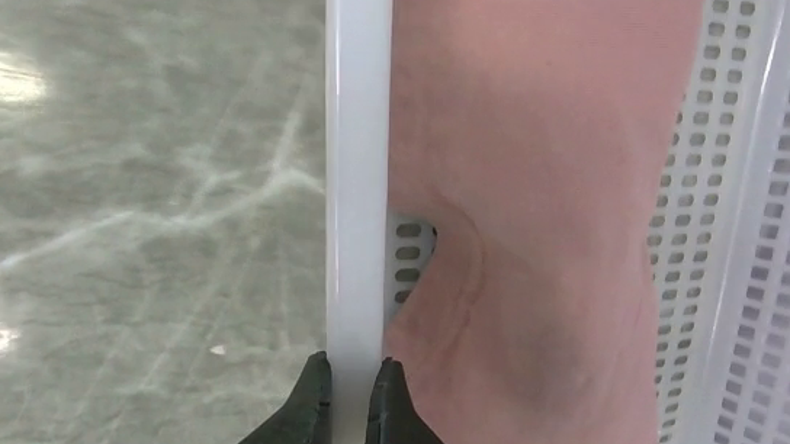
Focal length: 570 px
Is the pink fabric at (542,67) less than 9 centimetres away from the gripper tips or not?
no
